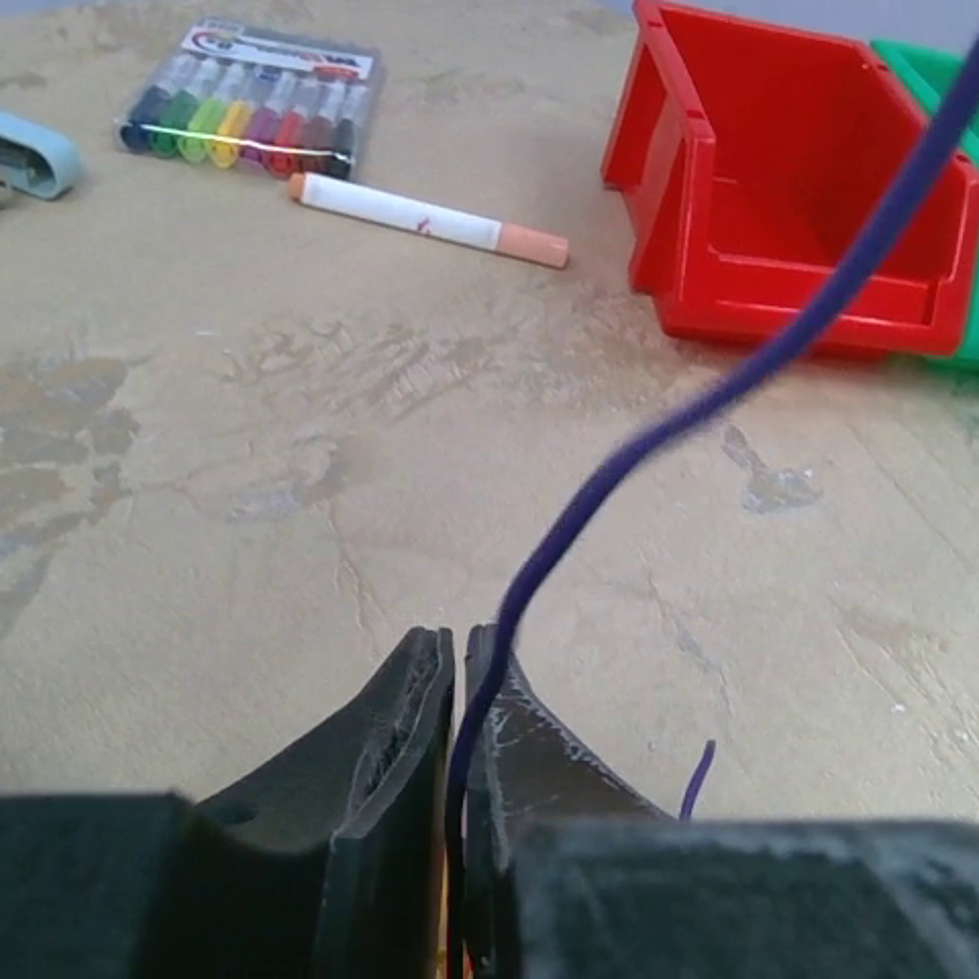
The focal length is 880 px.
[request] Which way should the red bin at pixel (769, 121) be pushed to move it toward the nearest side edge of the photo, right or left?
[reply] Right
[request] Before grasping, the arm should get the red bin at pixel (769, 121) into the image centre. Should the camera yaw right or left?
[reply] Right
